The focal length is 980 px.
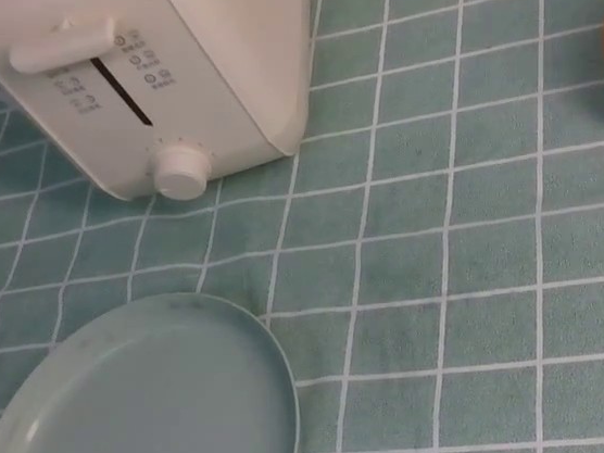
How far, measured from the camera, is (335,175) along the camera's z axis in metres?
0.568

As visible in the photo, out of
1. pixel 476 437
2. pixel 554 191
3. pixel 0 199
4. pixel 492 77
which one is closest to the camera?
pixel 476 437

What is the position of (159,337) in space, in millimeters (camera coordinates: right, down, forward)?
(-79, 62, 553)

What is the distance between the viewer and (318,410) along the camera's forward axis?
1.586 feet

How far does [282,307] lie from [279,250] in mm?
39

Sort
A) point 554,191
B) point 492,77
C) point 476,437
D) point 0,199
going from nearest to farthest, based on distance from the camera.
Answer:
point 476,437 → point 554,191 → point 492,77 → point 0,199

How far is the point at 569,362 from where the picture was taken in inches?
17.23

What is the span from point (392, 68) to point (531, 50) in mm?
86

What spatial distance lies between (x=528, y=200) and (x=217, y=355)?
182mm

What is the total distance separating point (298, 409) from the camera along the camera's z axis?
1.546 ft

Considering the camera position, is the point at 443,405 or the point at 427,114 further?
the point at 427,114

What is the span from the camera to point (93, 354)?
0.567m

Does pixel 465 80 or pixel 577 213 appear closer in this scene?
pixel 577 213

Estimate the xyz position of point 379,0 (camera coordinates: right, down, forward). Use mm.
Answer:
(50, -143, 634)

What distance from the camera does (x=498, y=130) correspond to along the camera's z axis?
53.2cm

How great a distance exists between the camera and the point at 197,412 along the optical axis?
512 mm

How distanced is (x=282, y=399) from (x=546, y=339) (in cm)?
13.3

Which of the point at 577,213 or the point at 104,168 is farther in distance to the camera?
the point at 104,168

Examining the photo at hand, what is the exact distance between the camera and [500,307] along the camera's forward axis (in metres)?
0.470

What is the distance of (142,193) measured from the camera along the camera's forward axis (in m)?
0.594

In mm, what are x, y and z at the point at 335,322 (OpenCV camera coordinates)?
(17, 50, 510)

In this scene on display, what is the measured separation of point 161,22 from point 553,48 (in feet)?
0.705

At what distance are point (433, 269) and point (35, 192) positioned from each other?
1.015 feet
